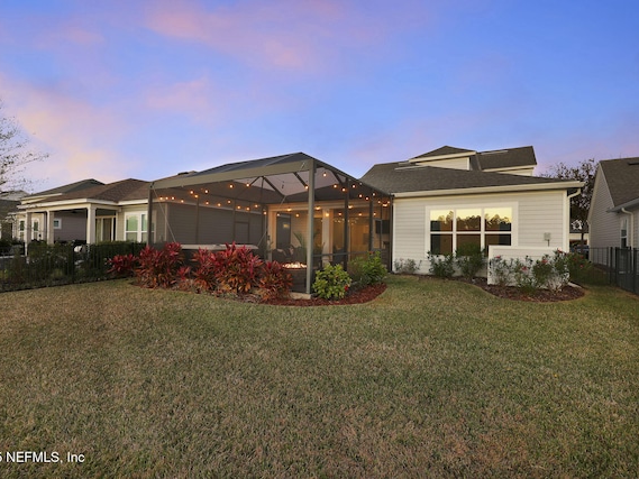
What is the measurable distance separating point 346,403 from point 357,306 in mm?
3381

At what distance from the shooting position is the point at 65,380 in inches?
114

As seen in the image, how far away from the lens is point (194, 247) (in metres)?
8.67

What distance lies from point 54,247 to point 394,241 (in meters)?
10.2

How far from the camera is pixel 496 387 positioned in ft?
9.29

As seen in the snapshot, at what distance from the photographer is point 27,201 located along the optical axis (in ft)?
60.5

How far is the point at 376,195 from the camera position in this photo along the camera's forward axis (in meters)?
9.79

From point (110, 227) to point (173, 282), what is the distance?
41.7 ft

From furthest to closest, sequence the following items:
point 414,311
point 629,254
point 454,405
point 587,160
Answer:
1. point 587,160
2. point 629,254
3. point 414,311
4. point 454,405

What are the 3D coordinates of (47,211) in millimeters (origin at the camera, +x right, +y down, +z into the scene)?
(-14014, -1448, 15619)

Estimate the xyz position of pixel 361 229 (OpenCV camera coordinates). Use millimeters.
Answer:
(1404, -342, 10224)

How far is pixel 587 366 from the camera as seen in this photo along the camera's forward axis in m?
3.38

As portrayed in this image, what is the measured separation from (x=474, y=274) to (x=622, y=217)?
8.63 m

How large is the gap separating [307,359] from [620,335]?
466cm

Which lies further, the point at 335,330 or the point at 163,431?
the point at 335,330

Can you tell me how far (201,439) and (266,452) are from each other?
48 cm

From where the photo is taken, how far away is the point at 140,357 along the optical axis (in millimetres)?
3476

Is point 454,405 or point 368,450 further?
point 454,405

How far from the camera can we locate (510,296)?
711 centimetres

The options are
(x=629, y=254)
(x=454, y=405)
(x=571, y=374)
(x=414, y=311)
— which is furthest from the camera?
(x=629, y=254)

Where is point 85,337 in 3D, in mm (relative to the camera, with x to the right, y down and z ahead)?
(-3198, 1337, 4146)

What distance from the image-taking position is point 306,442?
204 cm
